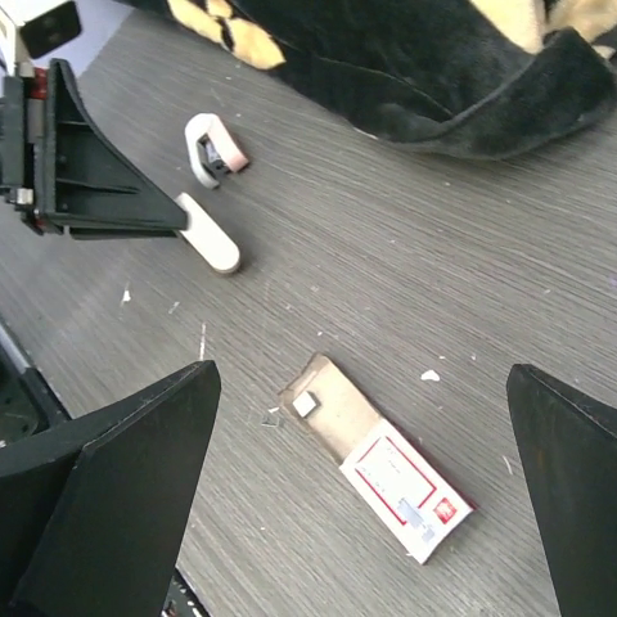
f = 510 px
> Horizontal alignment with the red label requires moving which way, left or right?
Confirmed: right.
